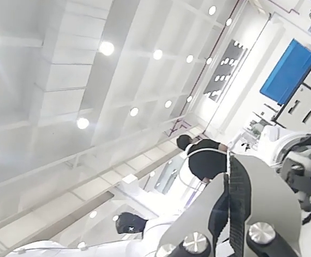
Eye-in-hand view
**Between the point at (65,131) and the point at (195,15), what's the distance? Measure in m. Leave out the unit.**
3.41

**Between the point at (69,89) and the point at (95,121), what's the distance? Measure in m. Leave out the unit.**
0.87

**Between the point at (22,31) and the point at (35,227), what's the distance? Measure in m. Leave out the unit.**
2.92

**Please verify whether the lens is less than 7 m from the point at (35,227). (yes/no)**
Yes

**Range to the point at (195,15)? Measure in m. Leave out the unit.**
5.57

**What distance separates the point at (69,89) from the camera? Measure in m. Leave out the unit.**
4.27

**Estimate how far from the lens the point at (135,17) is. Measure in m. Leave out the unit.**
4.53

